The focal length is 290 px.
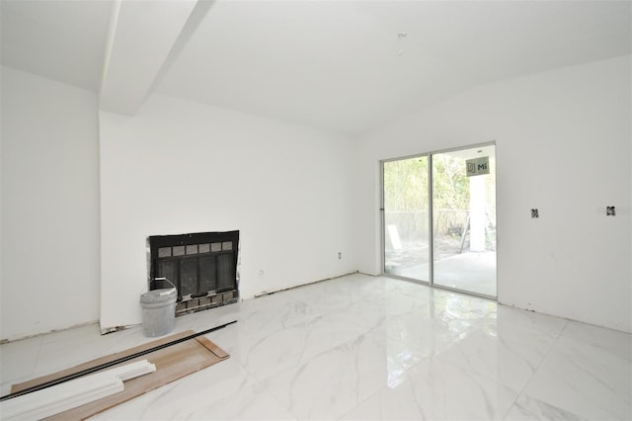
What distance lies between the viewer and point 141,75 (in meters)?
2.44

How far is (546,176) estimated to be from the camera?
3447 millimetres

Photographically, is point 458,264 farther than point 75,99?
Yes

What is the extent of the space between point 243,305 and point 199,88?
9.28ft

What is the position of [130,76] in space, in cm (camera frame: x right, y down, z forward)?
(-157, -113, 244)

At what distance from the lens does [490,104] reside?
384 cm

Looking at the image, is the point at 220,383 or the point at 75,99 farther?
the point at 75,99

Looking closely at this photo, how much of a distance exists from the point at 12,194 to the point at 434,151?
5.21 metres

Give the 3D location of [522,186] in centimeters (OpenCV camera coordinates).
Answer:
(261, -31, 364)

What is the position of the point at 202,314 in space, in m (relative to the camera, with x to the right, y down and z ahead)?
(-1.41, 1.30, 3.61)

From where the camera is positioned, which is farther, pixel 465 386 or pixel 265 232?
pixel 265 232

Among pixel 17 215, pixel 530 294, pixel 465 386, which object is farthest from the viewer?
pixel 530 294

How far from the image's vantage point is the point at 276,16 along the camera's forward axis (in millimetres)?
2477

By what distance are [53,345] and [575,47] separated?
5.96 metres

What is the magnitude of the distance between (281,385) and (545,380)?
78.1 inches

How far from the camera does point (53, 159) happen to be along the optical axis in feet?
10.3

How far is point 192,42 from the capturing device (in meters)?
2.71

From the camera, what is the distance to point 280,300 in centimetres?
408

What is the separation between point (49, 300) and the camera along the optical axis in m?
3.11

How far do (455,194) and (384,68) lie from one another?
2.20 metres

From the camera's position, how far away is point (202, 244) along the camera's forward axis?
379cm

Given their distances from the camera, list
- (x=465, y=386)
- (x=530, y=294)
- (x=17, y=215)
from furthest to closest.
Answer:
(x=530, y=294)
(x=17, y=215)
(x=465, y=386)

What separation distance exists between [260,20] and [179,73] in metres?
1.22
